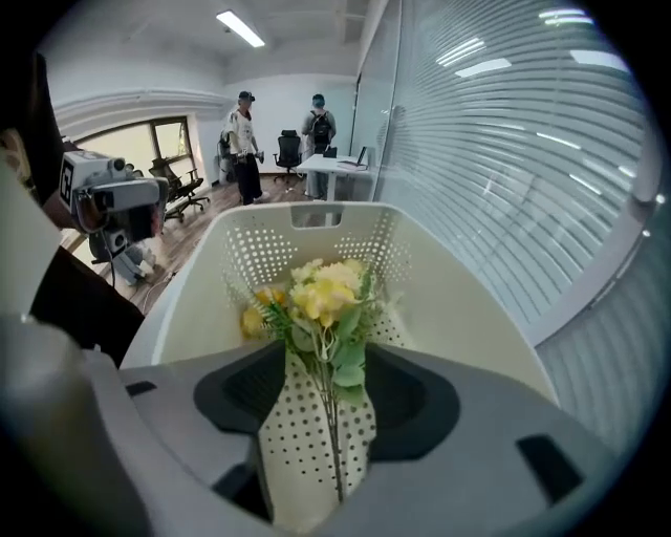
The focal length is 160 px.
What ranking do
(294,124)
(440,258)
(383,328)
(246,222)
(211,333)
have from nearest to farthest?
(211,333), (440,258), (246,222), (383,328), (294,124)

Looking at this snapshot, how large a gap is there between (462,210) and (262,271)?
1.381 ft

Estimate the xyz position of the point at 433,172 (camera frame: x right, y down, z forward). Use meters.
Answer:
(0.304, -0.281, 0.378)

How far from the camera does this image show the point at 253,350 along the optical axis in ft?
0.235

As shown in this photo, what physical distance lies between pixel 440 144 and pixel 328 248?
452mm

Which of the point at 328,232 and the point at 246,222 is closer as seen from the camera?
the point at 246,222

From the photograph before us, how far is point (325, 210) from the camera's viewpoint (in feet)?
0.675

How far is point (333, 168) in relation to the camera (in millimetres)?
1210

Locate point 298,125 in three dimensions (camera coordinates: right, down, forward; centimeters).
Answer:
(-68.3, -299.4, 263.0)

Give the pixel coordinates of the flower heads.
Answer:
(321, 292)

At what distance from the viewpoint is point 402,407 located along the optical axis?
0.054 m

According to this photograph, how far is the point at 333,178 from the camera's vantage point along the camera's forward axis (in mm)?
1319

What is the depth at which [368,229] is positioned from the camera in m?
0.241

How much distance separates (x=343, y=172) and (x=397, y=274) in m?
1.247

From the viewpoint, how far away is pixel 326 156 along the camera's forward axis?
5.479 ft

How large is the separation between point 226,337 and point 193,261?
0.087m

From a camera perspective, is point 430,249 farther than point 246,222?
No

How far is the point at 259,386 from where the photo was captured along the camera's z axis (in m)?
0.063
